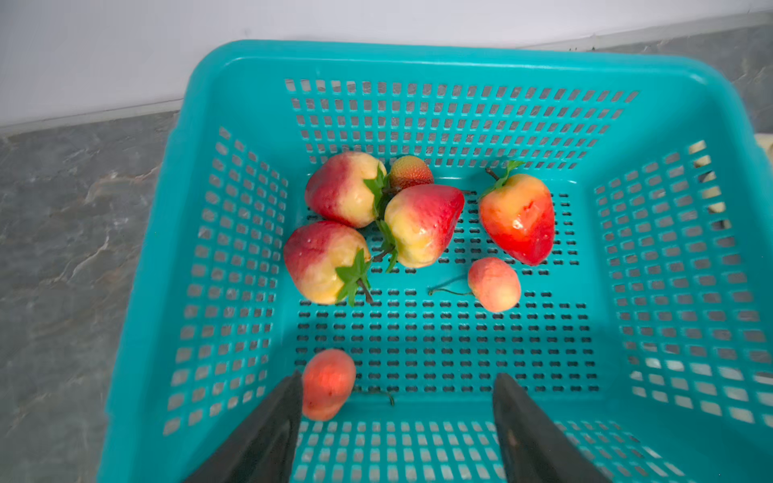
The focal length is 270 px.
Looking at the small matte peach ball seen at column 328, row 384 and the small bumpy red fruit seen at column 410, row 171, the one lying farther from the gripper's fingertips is the small bumpy red fruit.
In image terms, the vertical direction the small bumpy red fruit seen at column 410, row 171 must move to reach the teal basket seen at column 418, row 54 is up.
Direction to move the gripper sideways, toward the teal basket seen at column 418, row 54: right.
